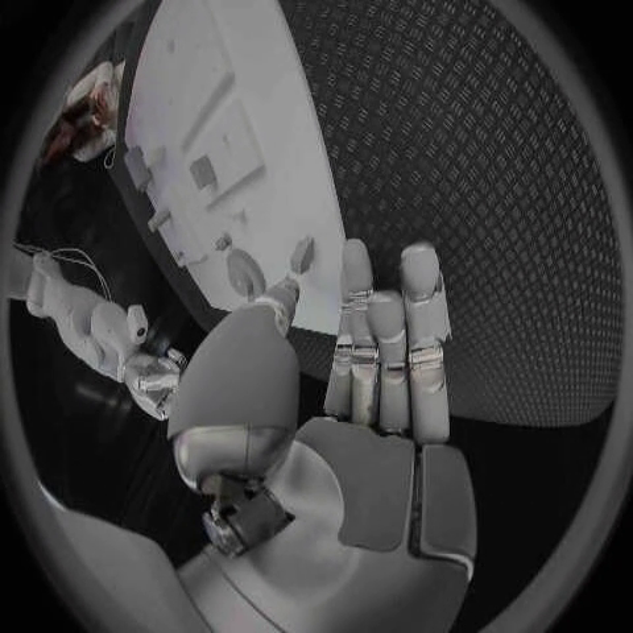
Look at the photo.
Could you work out the distance between the point at [398, 174] and the point at [305, 224]? Answer in mm. Use a full sentence. Answer: The vector from the point at [398, 174] to the point at [305, 224] has a length of 79 mm.
Camera distance of the point at [310, 310]? Answer in mm. Use a full sentence. Answer: In camera coordinates, the point at [310, 310] has a depth of 209 mm.
Verify: the point at [170, 272] has smaller depth from the camera than the point at [459, 267]. Answer: no
What's the length of the vector from the point at [310, 310] to the point at [318, 297]? Answer in mm. Use a full sentence. Answer: The segment joining the point at [310, 310] and the point at [318, 297] has a length of 25 mm.
Which object has the greater depth, the point at [305, 224] or the point at [398, 174]? Use a full sentence. Answer: Between the point at [305, 224] and the point at [398, 174], the one lying at greater depth is the point at [305, 224].
What's the straight distance from the point at [467, 379] over to the point at [170, 272]? Answer in mm. Use a full sentence. Answer: The actual distance between the point at [467, 379] and the point at [170, 272] is close to 690 mm.
Estimate depth: the point at [318, 297]. Answer in mm. Use a full sentence. Answer: The camera depth at the point at [318, 297] is 189 mm.
